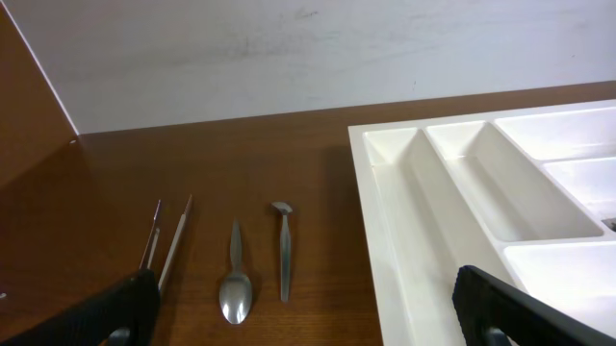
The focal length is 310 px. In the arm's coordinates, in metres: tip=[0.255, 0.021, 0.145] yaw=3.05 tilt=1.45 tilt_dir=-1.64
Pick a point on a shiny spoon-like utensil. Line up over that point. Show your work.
Shiny spoon-like utensil: at (281, 206)
Spot straight below the gripper: below the picture
Error right in the picture ~ -0.052 m
Error up in the picture ~ 0.230 m
Picture right, in the arm's axes = (cos(yaw), sin(yaw)) = (cos(3.05), sin(3.05)) = (-0.996, 0.091)
Picture up, in the arm's axes = (-sin(yaw), cos(yaw)) = (-0.091, -0.996)
Move = error right * picture right + error up * picture up = -0.052 * (-0.996, 0.091) + 0.230 * (-0.091, -0.996) = (0.031, -0.234) m
Goal = tip + move = (0.255, 0.021) + (0.031, -0.234) = (0.286, -0.213) m
Distance to move = sqrt(0.031**2 + (-0.234)**2) = 0.236 m
Lined up before moving (within 0.02 m)? 0.236 >= 0.02, so no
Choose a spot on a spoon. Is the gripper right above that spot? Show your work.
Spoon: at (234, 296)
Spot straight below the gripper: below the picture
Error right in the picture ~ -0.079 m
Error up in the picture ~ 0.100 m
Picture right, in the arm's axes = (cos(yaw), sin(yaw)) = (cos(3.05), sin(3.05)) = (-0.996, 0.091)
Picture up, in the arm's axes = (-sin(yaw), cos(yaw)) = (-0.091, -0.996)
Move = error right * picture right + error up * picture up = -0.079 * (-0.996, 0.091) + 0.100 * (-0.091, -0.996) = (0.070, -0.107) m
Goal = tip + move = (0.255, 0.021) + (0.070, -0.107) = (0.325, -0.086) m
Distance to move = sqrt(0.070**2 + (-0.107)**2) = 0.128 m
Lined up (within 0.02 m)? 0.128 >= 0.02, so no
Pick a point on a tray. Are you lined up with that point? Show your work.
Tray: at (486, 184)
Spot straight below the gripper: below the picture
Error right in the picture ~ 0.193 m
Error up in the picture ~ 0.243 m
Picture right, in the arm's axes = (cos(yaw), sin(yaw)) = (cos(3.05), sin(3.05)) = (-0.996, 0.091)
Picture up, in the arm's axes = (-sin(yaw), cos(yaw)) = (-0.091, -0.996)
Move = error right * picture right + error up * picture up = 0.193 * (-0.996, 0.091) + 0.243 * (-0.091, -0.996) = (-0.214, -0.224) m
Goal = tip + move = (0.255, 0.021) + (-0.214, -0.224) = (0.041, -0.203) m
Distance to move = sqrt((-0.214)**2 + (-0.224)**2) = 0.310 m
Lined up (within 0.02 m)? 0.310 >= 0.02, so no
